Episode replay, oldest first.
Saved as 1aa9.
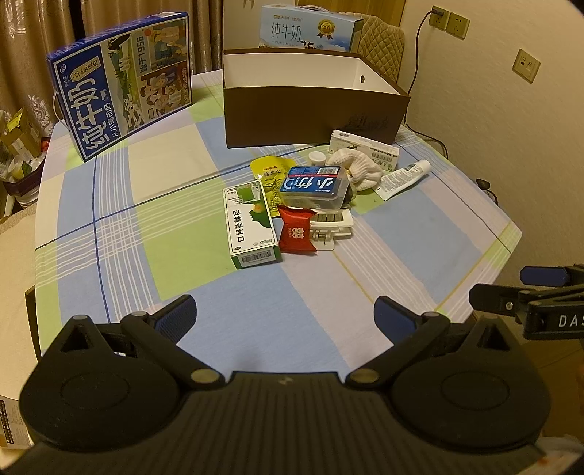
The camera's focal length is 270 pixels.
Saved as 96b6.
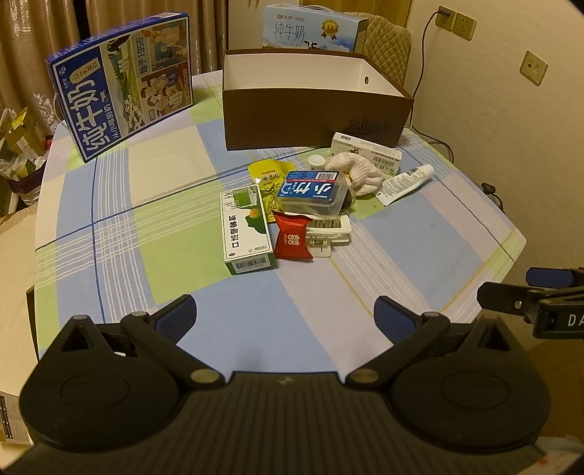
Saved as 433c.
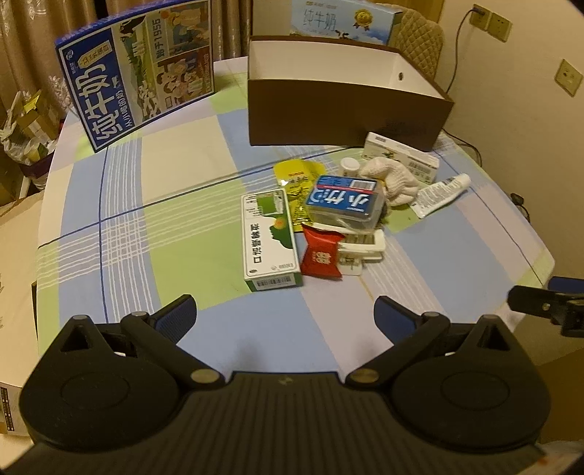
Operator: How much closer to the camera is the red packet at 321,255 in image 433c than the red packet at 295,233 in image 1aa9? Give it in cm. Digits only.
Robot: 4.5
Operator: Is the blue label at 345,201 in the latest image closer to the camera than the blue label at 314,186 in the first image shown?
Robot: Yes.
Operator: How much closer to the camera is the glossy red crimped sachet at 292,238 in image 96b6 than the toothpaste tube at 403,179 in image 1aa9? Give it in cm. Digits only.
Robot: 12.6
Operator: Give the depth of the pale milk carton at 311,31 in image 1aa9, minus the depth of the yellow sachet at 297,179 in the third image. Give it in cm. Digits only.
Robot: 23.5
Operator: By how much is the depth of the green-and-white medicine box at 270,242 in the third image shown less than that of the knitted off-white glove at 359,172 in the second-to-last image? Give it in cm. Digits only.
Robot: 10.0
